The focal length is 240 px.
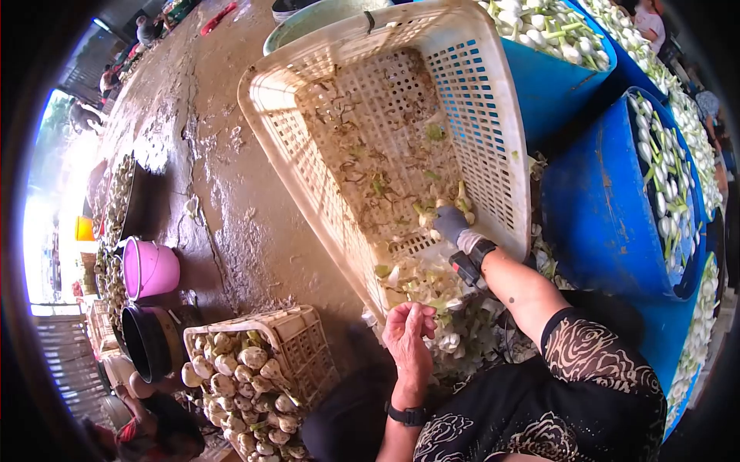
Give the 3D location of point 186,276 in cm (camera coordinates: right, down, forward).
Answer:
(-81.4, 17.2, 69.5)

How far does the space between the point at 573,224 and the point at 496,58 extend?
461 millimetres

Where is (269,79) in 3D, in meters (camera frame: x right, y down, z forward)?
(-0.159, -0.212, 0.243)

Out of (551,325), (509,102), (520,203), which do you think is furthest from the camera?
(520,203)

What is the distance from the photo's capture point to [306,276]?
691 mm

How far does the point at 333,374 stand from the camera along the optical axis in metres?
0.626

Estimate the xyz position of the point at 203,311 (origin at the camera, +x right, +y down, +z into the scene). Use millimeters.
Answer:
(-703, 295, 669)

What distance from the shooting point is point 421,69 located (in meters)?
0.446

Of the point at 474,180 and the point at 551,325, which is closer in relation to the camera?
the point at 551,325

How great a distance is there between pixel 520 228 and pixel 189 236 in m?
1.104

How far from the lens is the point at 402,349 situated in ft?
0.928

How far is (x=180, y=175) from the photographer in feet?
2.428

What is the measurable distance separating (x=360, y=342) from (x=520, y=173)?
1.892 ft

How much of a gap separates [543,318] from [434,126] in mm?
474

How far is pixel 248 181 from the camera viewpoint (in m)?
0.737

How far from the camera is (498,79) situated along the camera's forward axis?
0.859ft

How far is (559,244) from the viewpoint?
0.554m

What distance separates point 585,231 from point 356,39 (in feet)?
2.042

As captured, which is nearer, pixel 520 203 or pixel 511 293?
pixel 511 293

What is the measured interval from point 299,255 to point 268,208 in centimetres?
19.5

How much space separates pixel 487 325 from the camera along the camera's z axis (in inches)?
23.10

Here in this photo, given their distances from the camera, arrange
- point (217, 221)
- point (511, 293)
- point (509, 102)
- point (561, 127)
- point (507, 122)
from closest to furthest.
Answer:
point (509, 102)
point (507, 122)
point (511, 293)
point (561, 127)
point (217, 221)
